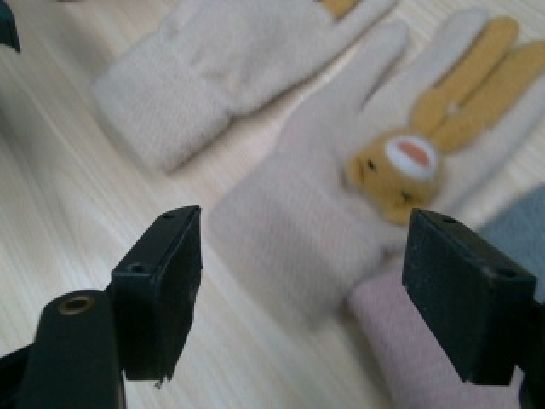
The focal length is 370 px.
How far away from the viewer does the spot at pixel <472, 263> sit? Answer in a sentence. The depth of the spot at pixel <472, 263> is 0.072 meters.
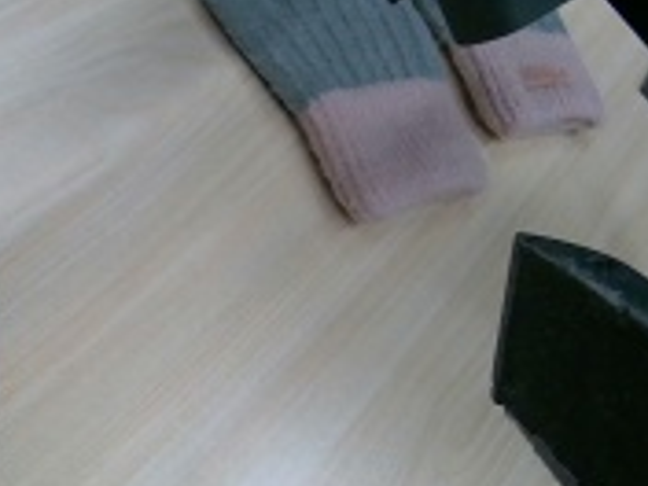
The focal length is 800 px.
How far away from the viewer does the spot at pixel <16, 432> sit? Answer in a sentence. The depth of the spot at pixel <16, 432> is 0.212 meters.
